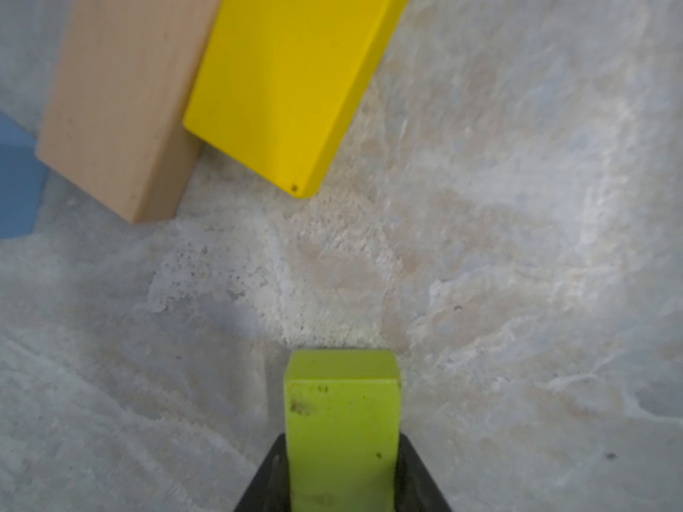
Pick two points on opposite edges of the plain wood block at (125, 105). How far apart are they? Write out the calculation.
Physical size ≈ 3.1 cm
Edge pixels: (49, 96), (184, 112)
Size in the image = √((184 - 49)² + (112 - 96)²) = 136 px
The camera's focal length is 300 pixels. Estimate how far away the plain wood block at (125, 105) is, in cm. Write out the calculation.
Distance from the camera = focal length × physical size / size in the image = 300 × 3.1 / 136 = 6.8 cm
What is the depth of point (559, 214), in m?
0.072
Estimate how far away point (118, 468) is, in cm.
11.6
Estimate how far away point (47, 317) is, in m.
0.102
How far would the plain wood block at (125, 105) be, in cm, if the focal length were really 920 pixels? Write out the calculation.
Distance from the camera = focal length × physical size / size in the image = 920 × 3.1 / 136 = 21.0 cm
